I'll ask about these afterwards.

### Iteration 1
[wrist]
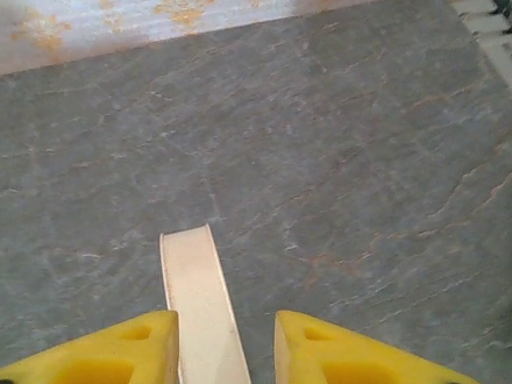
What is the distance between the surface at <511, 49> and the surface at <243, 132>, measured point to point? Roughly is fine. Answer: about 279 millimeters
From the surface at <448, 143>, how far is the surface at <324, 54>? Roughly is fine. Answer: about 142 millimeters

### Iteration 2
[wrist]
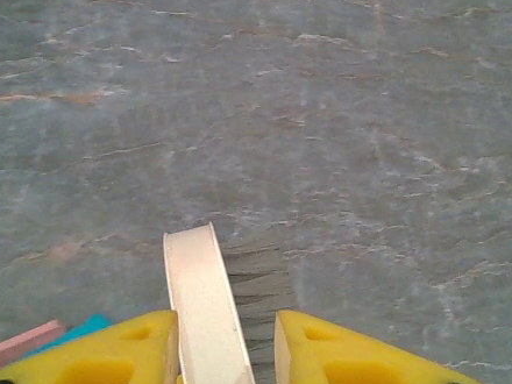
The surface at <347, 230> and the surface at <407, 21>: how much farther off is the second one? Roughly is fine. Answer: about 62 millimeters
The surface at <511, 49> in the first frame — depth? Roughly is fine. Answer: about 448 millimeters
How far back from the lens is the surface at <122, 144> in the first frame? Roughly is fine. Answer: about 394 millimeters
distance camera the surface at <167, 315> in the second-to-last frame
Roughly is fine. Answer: about 89 millimeters
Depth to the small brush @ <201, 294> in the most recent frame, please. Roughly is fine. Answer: about 165 millimeters
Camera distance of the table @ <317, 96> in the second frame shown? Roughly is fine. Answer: about 295 millimeters
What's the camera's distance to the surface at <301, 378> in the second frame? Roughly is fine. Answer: about 69 millimeters
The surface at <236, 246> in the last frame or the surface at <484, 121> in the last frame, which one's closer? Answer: the surface at <236, 246> in the last frame
